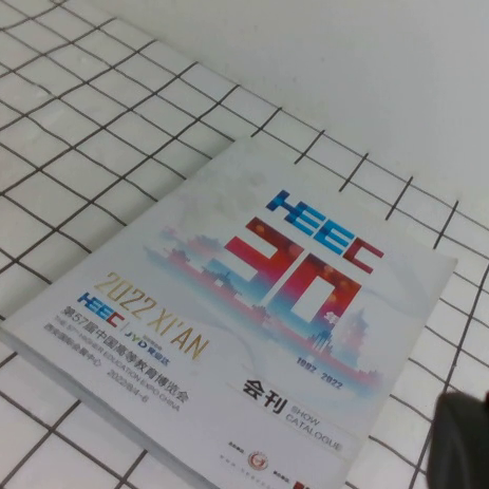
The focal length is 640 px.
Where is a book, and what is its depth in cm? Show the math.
Pixel: (242, 327)
Endpoints: (106, 243), (380, 408)
Size in pixels = sqrt((380 - 106)^2 + (408 - 243)^2) = 320 px
Physical size: about 21.7 cm
Distance from the camera = focal length * physical size / size in pixels = 640 * 21.7 / 320 = 43.4 cm
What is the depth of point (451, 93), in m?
0.561
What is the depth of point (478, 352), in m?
0.501
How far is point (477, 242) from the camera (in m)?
0.592
